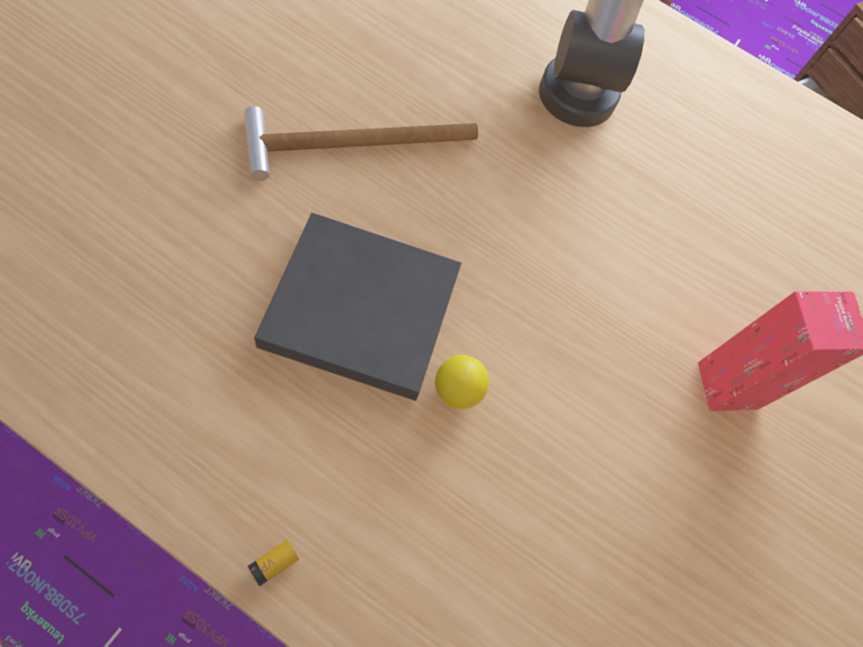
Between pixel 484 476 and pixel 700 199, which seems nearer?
pixel 484 476

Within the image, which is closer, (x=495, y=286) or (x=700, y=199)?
(x=495, y=286)

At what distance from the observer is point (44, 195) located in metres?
0.92

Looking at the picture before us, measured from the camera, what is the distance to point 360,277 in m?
0.89

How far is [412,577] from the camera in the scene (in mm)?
786

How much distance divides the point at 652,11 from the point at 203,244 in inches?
34.79

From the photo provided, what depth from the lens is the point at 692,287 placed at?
100.2 centimetres

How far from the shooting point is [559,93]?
107.2 cm

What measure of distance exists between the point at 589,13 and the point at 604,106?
0.14 metres

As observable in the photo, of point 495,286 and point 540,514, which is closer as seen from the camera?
point 540,514

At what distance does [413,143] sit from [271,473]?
1.695ft

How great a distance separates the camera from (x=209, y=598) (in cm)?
137.5

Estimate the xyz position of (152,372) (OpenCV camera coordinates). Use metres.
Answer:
(-0.338, 0.059, 0.840)

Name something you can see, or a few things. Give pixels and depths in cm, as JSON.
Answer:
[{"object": "hammer", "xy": [339, 138], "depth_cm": 99.3}, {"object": "battery", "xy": [272, 562], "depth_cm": 74.7}]

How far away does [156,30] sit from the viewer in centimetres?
105.6

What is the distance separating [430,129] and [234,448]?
53.0 centimetres

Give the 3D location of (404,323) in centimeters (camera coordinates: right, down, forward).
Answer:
(-3.4, -0.1, 87.6)

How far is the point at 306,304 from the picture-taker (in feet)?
2.85
